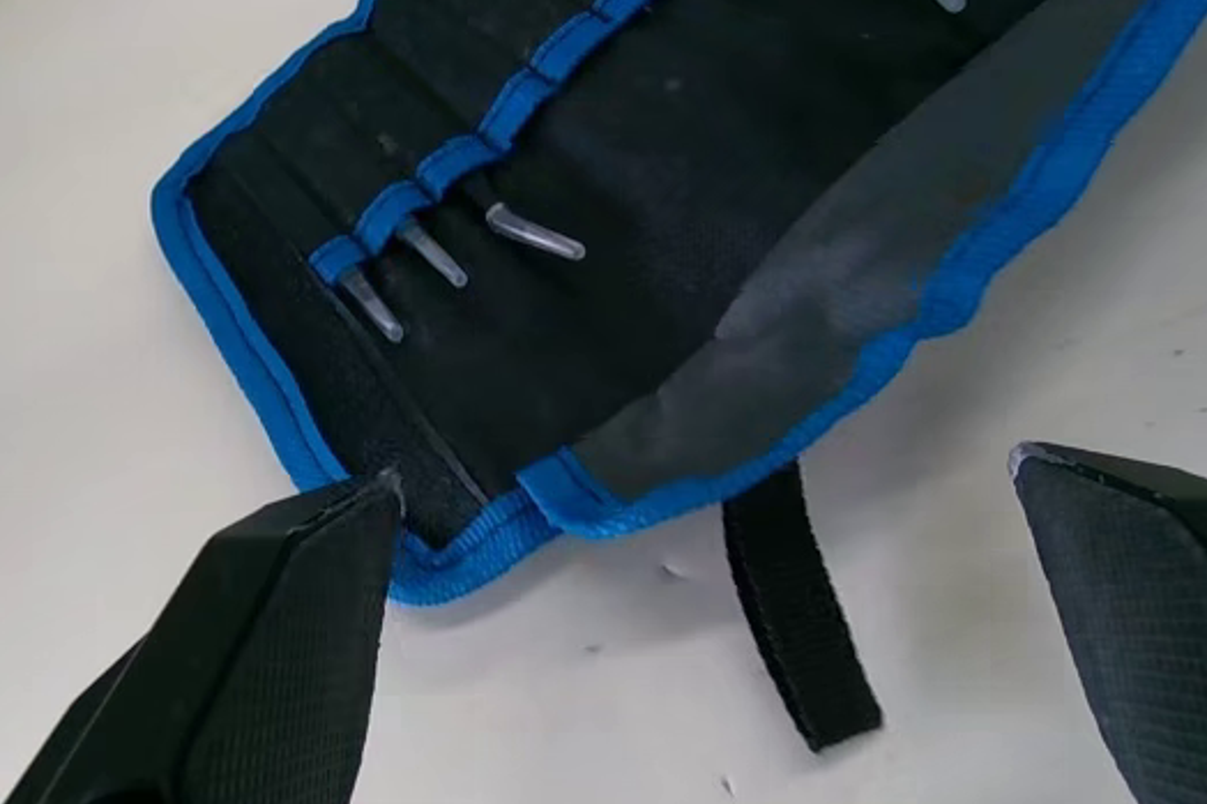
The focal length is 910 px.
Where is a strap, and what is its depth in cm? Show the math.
Pixel: (805, 616)
Edge pixels: (750, 627), (837, 597)
Span in the image = √((837 − 750)² + (627 − 597)²) = 92 px
Real span ≈ 1.3 cm
Depth = focal length × real span ÷ span in the image = 910 × 1.3 ÷ 92 = 12.9 cm
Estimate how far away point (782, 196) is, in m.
0.160
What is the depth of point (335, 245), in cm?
18.2
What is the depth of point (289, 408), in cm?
16.9
